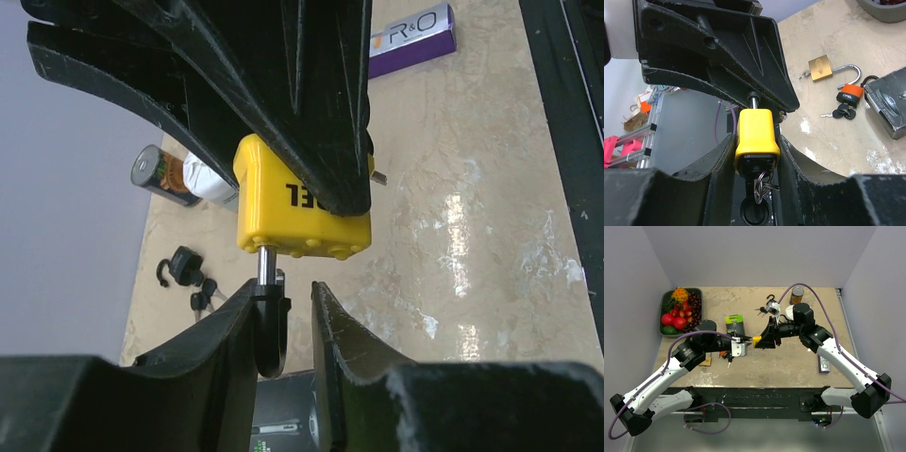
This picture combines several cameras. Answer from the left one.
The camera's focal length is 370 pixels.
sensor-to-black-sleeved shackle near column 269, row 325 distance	11 centimetres
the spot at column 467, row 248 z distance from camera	39 centimetres
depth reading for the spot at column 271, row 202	11 centimetres
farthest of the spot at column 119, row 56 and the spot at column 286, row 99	the spot at column 119, row 56
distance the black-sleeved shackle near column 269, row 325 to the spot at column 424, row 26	48 centimetres
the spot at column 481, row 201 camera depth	39 centimetres
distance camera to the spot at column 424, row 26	46 centimetres
